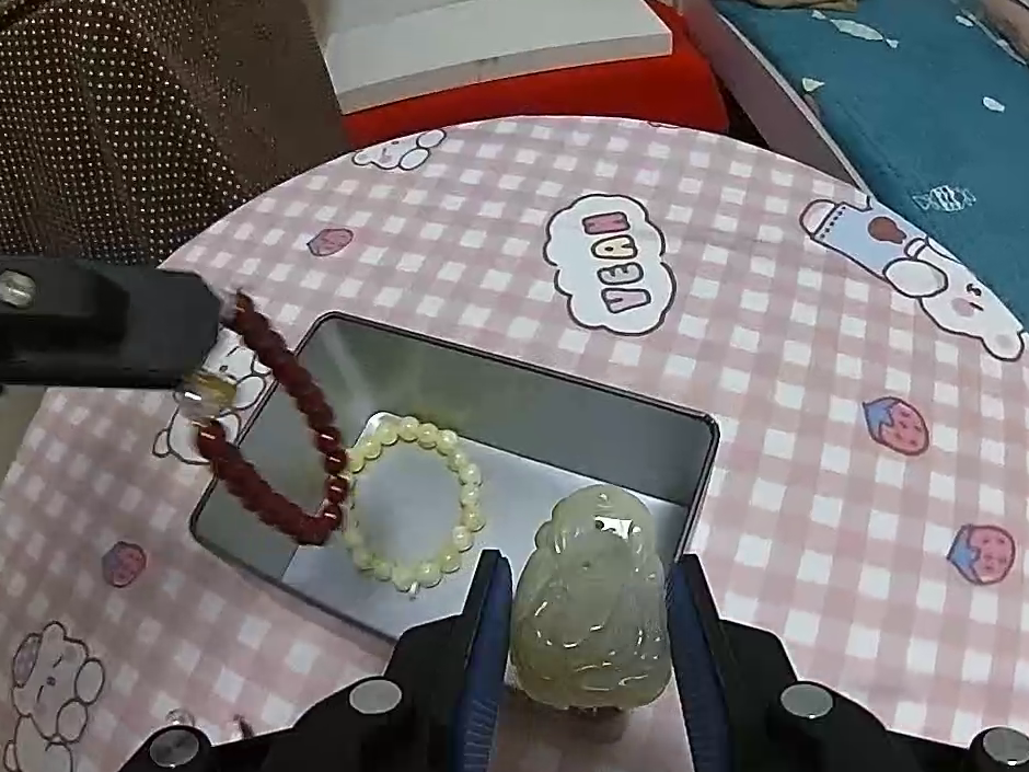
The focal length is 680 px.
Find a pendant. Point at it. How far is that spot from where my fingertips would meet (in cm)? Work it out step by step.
Where the fingertips would meet: at (591, 590), depth ~ 12.9 cm
Pendant: at (588, 612), depth ~ 11.9 cm
Ahead = object depth - fingertip depth = 11.9 - 12.9 = -1.0 cm
Right of the fingertips ~ -0.1 cm
Down from the fingertips ~ 0.1 cm
Total distance = sqrt(ahead**2 + right**2 + down**2) = sqrt((-1.0)**2 + (-0.1)**2 + 0.1**2) = 1.0 cm
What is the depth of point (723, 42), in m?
1.115
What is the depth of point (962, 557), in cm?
23.2
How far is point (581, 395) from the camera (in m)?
0.210
